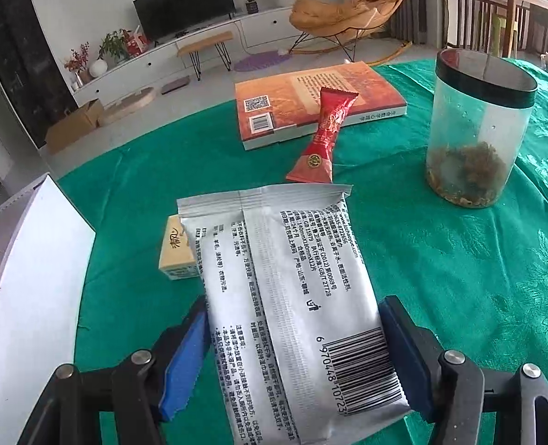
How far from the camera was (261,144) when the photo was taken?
31.5 cm

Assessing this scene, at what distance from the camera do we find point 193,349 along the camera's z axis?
0.290ft

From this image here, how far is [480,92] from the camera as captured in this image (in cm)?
13.6

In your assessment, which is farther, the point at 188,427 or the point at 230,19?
the point at 230,19

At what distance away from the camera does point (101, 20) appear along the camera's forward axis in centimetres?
181.7

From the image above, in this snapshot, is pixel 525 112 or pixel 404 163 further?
pixel 404 163

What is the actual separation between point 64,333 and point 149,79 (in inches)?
105.19

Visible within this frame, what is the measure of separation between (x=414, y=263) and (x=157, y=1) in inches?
113.36

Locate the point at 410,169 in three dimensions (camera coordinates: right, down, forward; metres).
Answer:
(0.129, -0.051, 0.246)

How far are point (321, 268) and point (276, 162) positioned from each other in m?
0.199

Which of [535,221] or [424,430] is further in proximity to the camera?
[535,221]

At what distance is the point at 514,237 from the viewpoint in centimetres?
17.2

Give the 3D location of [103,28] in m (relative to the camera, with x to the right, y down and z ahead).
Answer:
(-1.667, -1.831, 1.885)

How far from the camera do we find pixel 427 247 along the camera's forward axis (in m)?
0.191

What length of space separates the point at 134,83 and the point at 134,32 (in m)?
0.521

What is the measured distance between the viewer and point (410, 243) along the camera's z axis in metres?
0.197

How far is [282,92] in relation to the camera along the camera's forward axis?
0.347 m

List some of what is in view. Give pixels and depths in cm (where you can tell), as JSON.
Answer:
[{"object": "silver wipes pack", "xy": [293, 315], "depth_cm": 10.3}, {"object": "white box", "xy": [28, 278]}]
